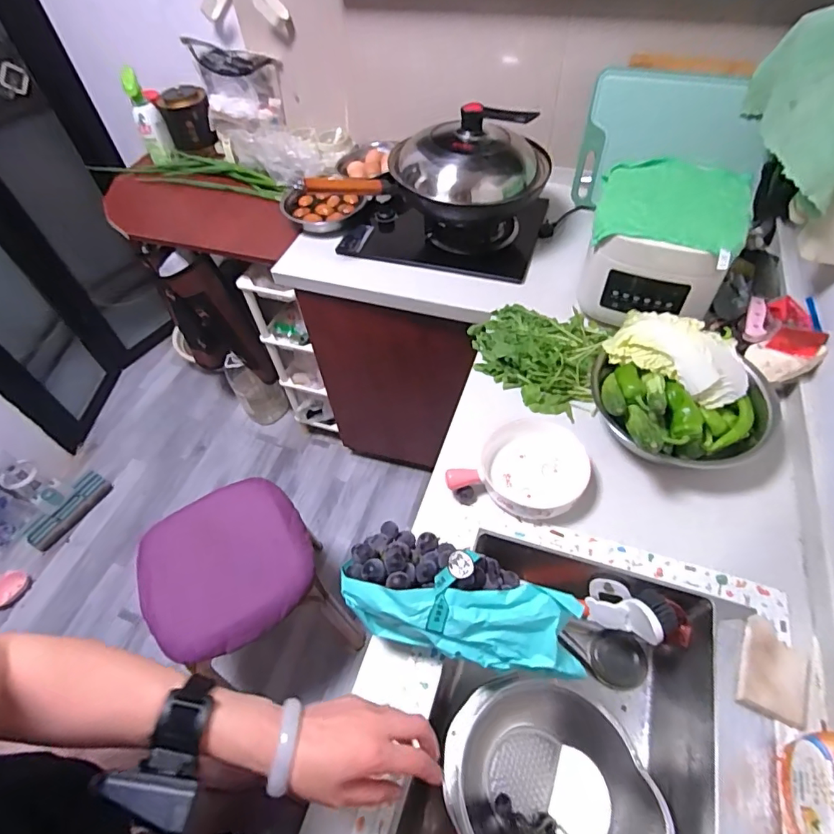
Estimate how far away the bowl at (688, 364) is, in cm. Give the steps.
Edge pixels: (591, 392), (775, 392)
True size ~ 28.0 cm
Size in pixels = 775 - 591 = 184 px
Focal length ~ 490 px
Depth = focal length * true size / size in pixels = 490 * 28.0 / 184 = 74.6 cm
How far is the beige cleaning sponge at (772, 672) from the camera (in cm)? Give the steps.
Edge pixels: (750, 616), (803, 729)
True size ~ 14.4 cm
Size in pixels = sqrt((803 - 750)**2 + (729 - 616)**2) = 125 px
Depth = focal length * true size / size in pixels = 490 * 14.4 / 125 = 56.4 cm
